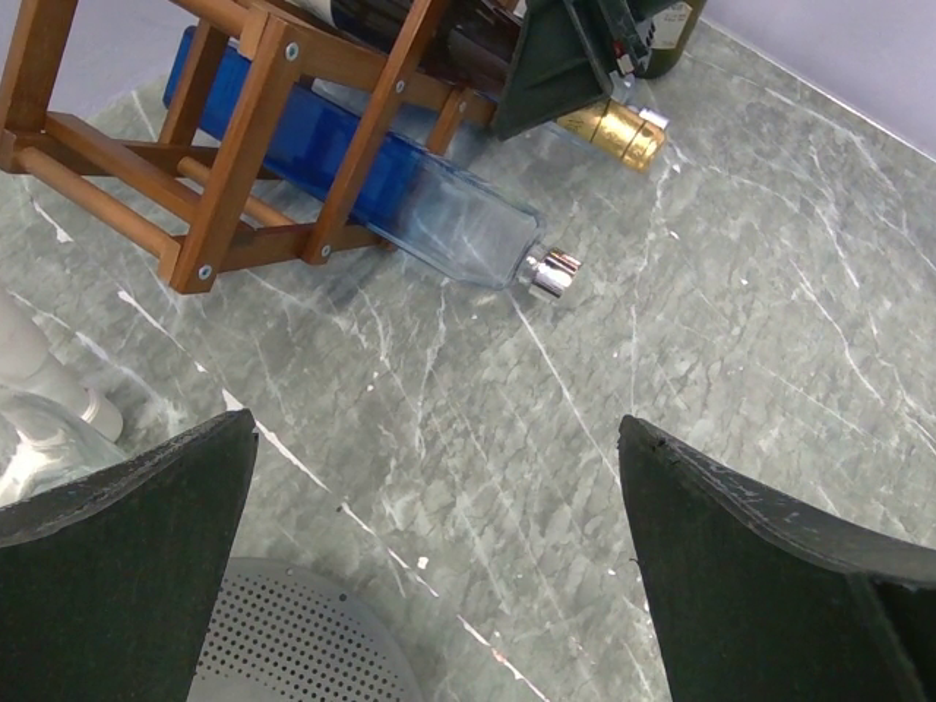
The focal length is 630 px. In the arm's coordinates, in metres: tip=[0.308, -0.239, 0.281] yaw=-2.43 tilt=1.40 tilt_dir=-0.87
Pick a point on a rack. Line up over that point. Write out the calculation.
Rack: at (41, 142)
Spot straight below the gripper: (415, 598)
Gap right in the image ≈ -0.197 m
Gap up in the image ≈ 0.184 m
Image right, in the arm's axes = (cos(yaw), sin(yaw)) = (cos(-2.43), sin(-2.43)) = (-0.757, -0.653)
Image up, in the arm's axes = (-sin(yaw), cos(yaw)) = (0.653, -0.757)
Move = gap right · image right + gap up · image up = -0.197 · (-0.757, -0.653) + 0.184 · (0.653, -0.757) = (0.269, -0.011) m
New position = tip + move = (0.308, -0.239) + (0.269, -0.011) = (0.577, -0.250) m
Length of the move = √(0.269² + (-0.011)²) = 0.269 m
Already lined up (within 0.02 m)? 0.269 ≥ 0.02, so no
